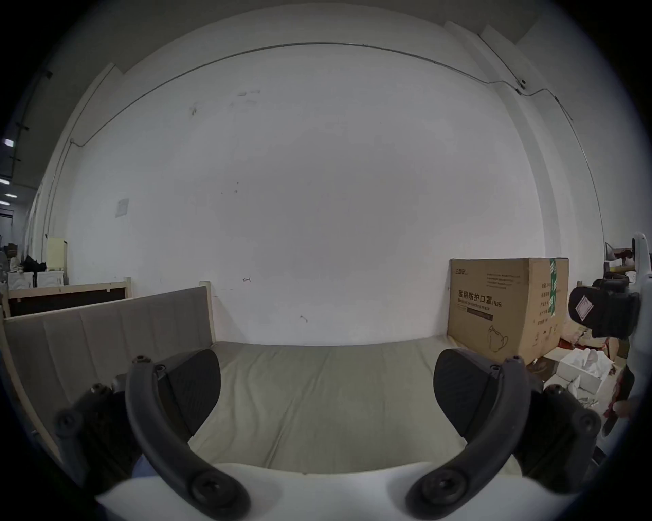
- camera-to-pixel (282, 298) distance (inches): 41.9
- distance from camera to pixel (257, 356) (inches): 34.8
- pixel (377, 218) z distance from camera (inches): 42.5
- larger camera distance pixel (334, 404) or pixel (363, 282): pixel (363, 282)
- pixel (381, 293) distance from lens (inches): 42.4
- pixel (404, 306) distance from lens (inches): 42.5
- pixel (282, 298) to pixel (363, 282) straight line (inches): 18.5
